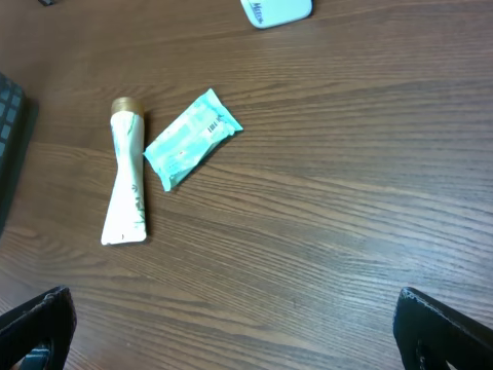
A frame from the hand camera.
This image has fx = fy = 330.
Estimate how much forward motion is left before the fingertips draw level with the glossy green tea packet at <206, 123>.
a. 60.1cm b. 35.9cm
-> b
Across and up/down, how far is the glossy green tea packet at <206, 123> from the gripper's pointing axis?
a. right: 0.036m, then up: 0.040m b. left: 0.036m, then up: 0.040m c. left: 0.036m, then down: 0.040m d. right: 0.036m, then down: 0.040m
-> c
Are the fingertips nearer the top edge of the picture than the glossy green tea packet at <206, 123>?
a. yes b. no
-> b
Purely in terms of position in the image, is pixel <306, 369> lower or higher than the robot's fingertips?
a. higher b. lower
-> b
